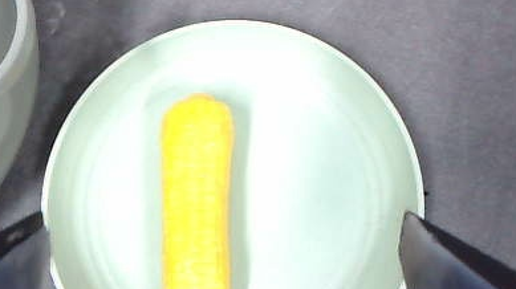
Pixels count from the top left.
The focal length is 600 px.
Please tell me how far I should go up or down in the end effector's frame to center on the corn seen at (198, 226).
8.9 cm down
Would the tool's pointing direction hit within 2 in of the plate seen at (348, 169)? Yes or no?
No
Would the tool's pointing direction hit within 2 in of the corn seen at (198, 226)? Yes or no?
No
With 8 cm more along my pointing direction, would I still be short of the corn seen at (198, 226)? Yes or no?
Yes
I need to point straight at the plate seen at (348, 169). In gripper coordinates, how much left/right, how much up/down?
7.0 cm to the right, 8.0 cm down
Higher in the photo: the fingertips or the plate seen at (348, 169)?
The plate seen at (348, 169)
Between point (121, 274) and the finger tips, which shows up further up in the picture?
The finger tips
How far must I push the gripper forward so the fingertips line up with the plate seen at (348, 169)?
About 18.8 cm
